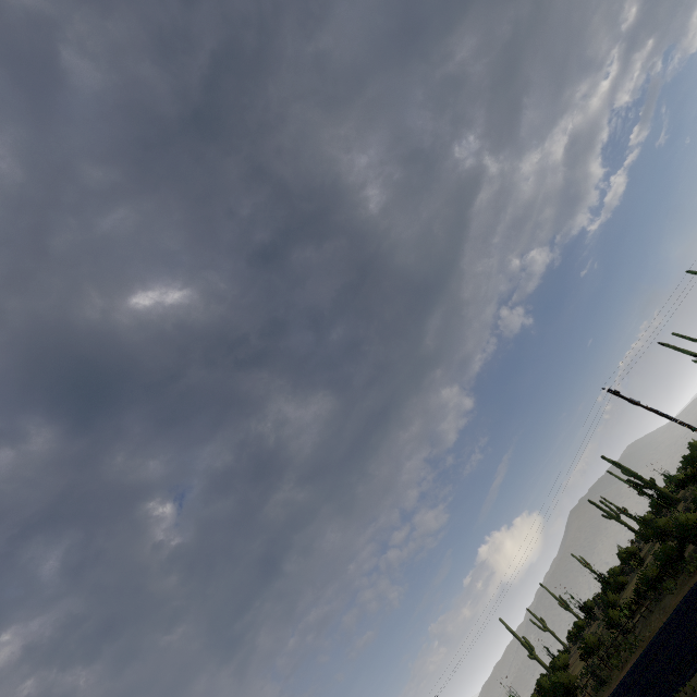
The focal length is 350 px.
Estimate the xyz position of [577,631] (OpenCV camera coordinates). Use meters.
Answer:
(35.05, 43.21, 53.28)

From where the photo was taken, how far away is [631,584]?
1528 inches

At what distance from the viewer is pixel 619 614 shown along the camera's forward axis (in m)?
29.2

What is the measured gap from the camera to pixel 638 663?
735 inches

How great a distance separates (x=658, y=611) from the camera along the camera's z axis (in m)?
21.0

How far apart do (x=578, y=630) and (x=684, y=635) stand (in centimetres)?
5292

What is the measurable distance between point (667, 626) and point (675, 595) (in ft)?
10.7

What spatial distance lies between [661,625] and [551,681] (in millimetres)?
27251

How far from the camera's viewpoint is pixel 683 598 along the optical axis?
60.4 feet

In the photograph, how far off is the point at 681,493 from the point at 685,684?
46.3 metres

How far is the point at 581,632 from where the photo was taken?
53.0 m

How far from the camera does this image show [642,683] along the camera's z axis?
16.2 m

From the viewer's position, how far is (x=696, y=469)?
37.9 metres

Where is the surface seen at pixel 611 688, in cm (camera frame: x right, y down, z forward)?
(1579, 2043, 2092)

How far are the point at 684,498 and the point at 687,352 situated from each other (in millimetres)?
18904

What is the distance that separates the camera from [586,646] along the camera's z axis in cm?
3181

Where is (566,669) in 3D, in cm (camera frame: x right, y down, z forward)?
(2925, 4297, 4669)
